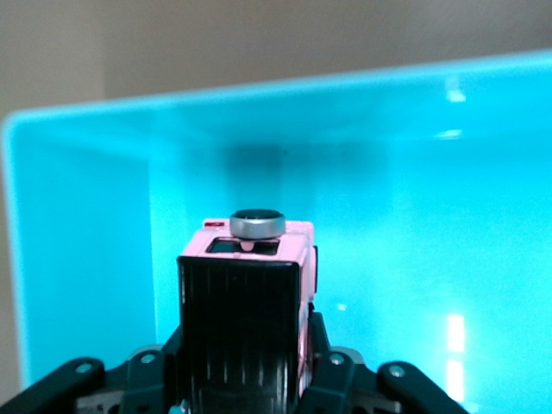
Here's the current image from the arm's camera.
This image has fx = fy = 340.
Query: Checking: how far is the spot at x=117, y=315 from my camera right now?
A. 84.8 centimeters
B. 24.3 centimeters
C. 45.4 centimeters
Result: B. 24.3 centimeters
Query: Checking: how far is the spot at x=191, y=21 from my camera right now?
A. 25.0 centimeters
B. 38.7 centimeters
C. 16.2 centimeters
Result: A. 25.0 centimeters
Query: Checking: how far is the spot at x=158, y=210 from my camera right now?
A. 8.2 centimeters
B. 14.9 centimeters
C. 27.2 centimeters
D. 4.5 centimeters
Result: C. 27.2 centimeters
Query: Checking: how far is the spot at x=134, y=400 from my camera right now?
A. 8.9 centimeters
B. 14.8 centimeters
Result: A. 8.9 centimeters
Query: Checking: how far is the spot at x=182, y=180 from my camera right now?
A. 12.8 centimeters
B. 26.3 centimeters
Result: B. 26.3 centimeters
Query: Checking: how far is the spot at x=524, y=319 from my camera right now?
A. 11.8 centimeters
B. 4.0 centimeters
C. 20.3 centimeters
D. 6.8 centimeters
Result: C. 20.3 centimeters
